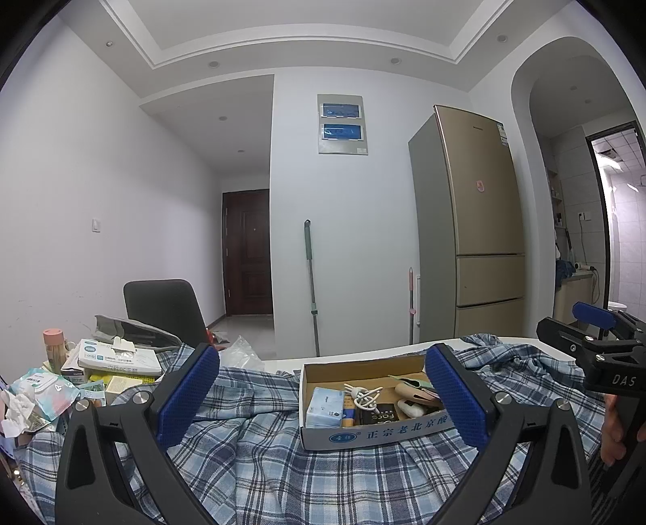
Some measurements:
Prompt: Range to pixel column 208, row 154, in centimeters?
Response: 300 centimeters

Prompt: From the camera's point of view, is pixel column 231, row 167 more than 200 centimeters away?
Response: Yes

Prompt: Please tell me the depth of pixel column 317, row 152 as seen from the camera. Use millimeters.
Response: 1497 millimeters

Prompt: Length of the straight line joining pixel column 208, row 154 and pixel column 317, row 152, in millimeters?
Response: 2370 millimeters

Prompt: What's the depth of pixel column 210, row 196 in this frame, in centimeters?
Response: 354 centimeters

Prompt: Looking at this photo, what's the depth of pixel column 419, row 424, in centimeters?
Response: 24 centimeters

